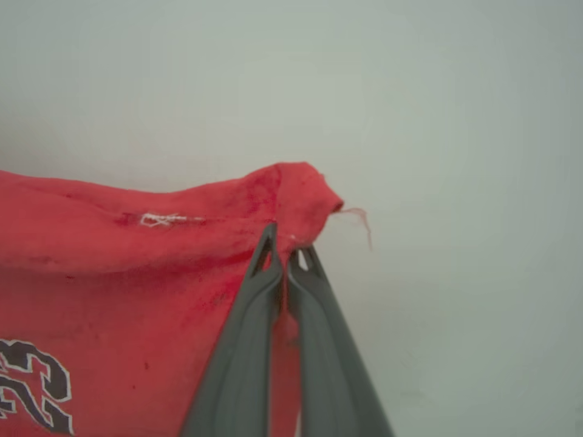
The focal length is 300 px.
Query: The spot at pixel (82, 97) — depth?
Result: approx. 23.1 centimetres
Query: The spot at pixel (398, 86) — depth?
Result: approx. 20.4 centimetres
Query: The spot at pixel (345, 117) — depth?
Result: approx. 21.5 centimetres
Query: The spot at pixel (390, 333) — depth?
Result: approx. 28.0 centimetres
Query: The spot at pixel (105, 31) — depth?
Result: approx. 21.1 centimetres
